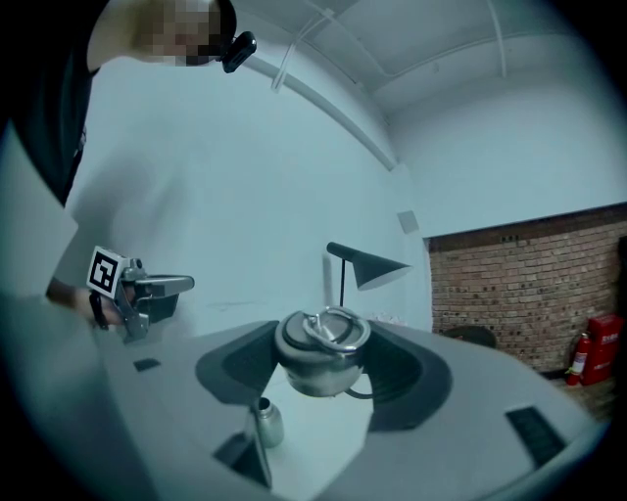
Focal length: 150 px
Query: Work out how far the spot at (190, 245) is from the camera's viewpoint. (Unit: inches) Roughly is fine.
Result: roughly 12 inches
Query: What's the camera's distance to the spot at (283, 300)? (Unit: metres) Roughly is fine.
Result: roughly 0.46 metres
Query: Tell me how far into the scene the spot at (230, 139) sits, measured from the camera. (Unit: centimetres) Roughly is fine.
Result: roughly 40 centimetres
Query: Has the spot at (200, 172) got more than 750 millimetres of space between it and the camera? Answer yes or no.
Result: no
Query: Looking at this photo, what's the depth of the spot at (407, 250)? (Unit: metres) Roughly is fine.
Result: roughly 1.35 metres
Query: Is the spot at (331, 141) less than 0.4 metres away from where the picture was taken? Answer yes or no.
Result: no
